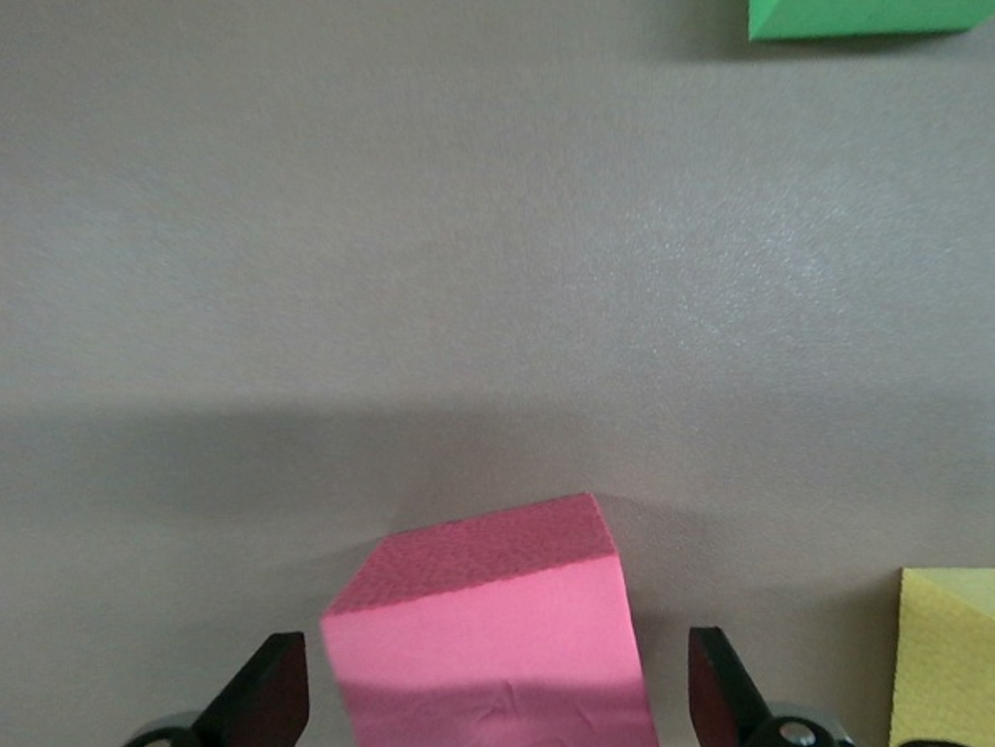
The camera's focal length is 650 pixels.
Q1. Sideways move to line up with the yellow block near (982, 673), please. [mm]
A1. 117 mm to the right

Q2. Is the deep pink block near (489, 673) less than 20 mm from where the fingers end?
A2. no

